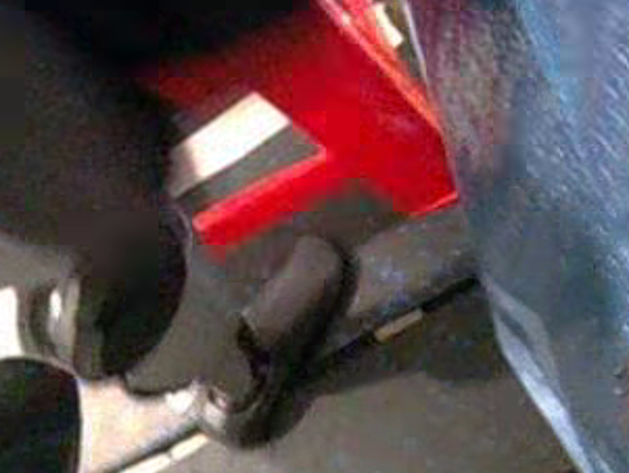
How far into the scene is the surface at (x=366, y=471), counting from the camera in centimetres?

66

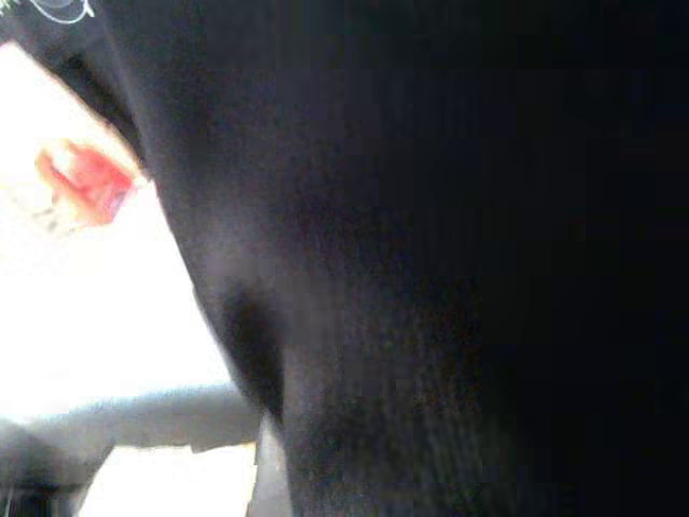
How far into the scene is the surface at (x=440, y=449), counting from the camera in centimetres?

7

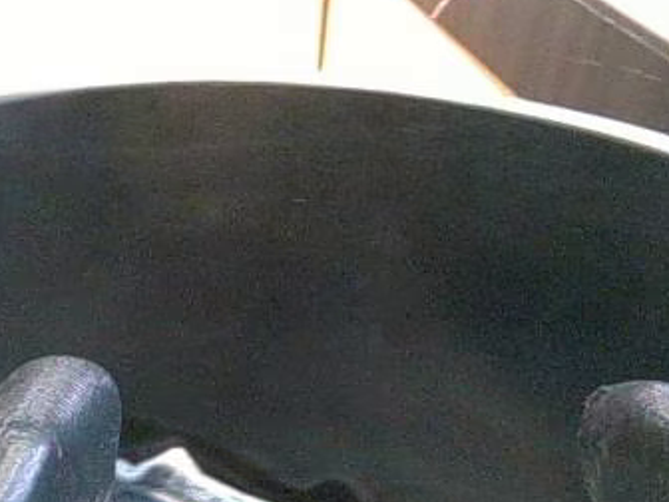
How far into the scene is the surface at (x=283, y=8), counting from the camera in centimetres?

120

